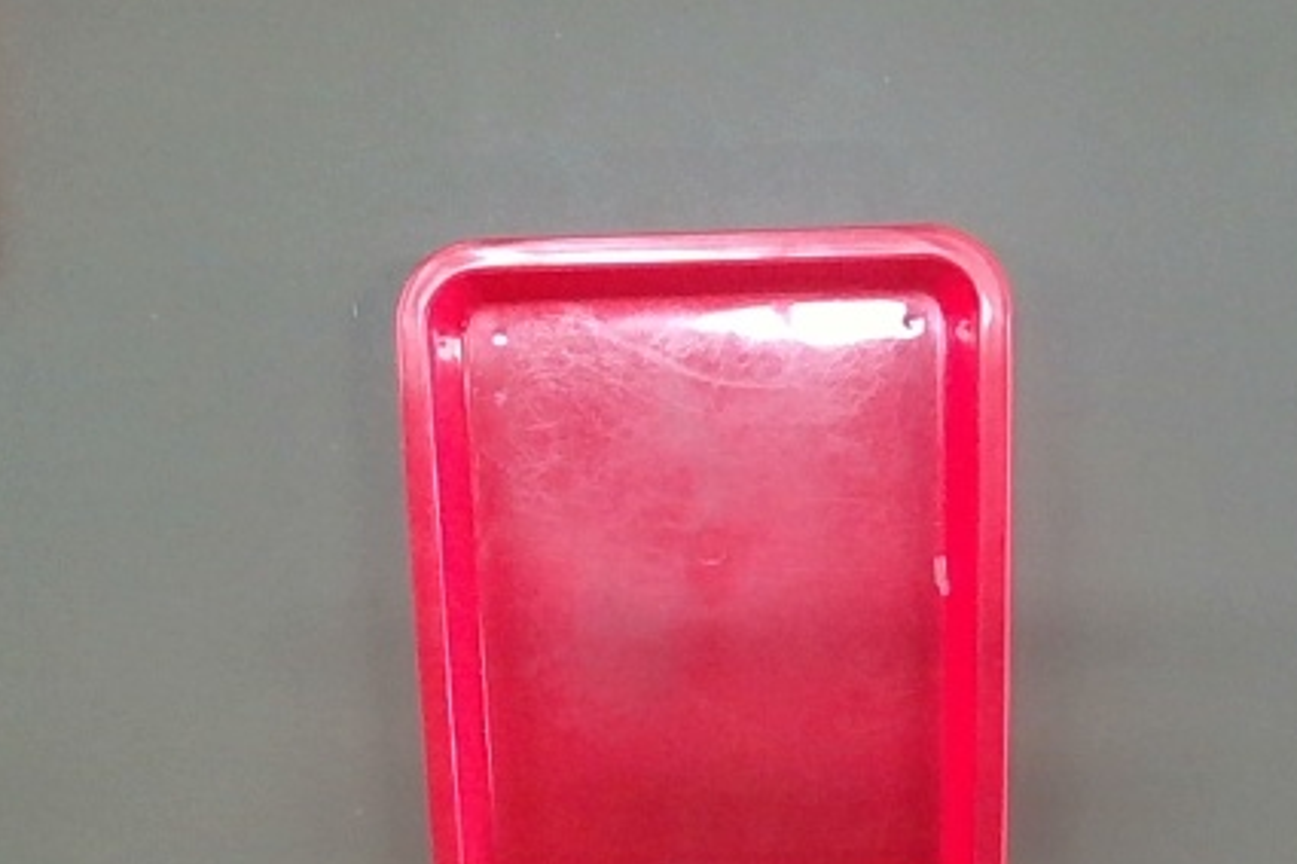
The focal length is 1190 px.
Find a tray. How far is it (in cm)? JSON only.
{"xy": [709, 609], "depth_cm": 56.0}
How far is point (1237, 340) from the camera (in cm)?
53.3
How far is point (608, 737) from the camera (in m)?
0.571
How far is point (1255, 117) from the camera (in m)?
0.518
